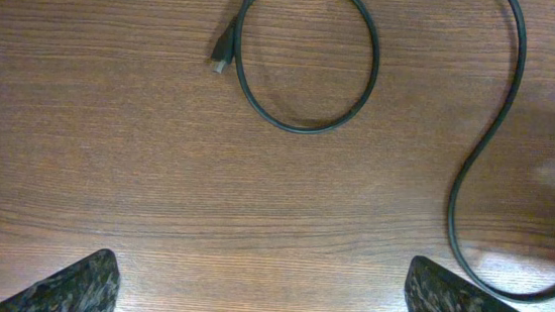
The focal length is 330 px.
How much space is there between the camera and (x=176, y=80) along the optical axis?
0.297 meters

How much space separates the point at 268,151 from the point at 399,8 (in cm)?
17.6

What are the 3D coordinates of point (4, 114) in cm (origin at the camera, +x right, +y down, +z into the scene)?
(-25.4, -3.8, 29.5)

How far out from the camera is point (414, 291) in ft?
0.307

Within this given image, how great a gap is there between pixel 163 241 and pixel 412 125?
0.834ft

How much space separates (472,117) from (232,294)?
27.7cm

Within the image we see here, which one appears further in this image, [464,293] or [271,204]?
[271,204]

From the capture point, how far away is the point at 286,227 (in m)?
0.305

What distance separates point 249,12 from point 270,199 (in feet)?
0.563

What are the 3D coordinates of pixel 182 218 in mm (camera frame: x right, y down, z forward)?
(-89, 58, 303)

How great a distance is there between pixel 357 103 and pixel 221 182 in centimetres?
14.4

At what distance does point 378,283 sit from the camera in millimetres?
310

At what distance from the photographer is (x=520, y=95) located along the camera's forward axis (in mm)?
304

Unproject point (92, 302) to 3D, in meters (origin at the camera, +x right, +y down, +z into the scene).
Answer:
(-0.046, 0.036, 0.079)

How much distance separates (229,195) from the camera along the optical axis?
30.3cm

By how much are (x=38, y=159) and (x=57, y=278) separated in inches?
11.35

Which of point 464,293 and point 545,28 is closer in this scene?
point 464,293

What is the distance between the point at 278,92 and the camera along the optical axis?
0.300 meters

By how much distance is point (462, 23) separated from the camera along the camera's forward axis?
0.986 ft

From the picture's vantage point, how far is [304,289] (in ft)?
1.013
